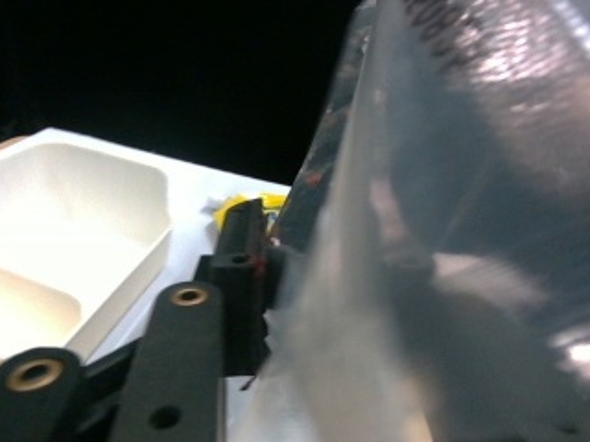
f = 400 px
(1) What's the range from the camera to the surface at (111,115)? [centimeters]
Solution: Around 86.2 cm.
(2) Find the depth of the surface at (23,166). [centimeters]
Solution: Somewhere near 33.5 cm.
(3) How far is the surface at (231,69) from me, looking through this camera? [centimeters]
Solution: I'd say 72.5 cm.
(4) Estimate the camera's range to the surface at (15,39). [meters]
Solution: Roughly 0.879 m.
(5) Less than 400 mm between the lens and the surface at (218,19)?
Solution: No.
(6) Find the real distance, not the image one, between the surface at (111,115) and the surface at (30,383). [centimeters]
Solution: My estimate is 93.1 cm.
